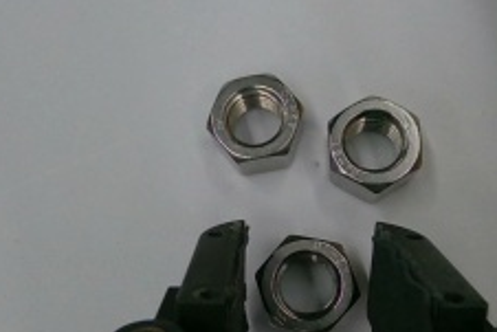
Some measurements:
Q1. If the shiny silver hexagonal steel nut @ (249, 93) were slid to the hex nut @ (302, 249), which way would it move in the image, down or up?
A. down B. up
A1. A.

Q2. Is the measured width of the shiny silver hexagonal steel nut @ (249, 93) above 5 cm?
A. No B. Yes
A2. A.

Q3. Does the hex nut @ (302, 249) span less than 4 cm in width?
A. Yes B. No
A3. A.

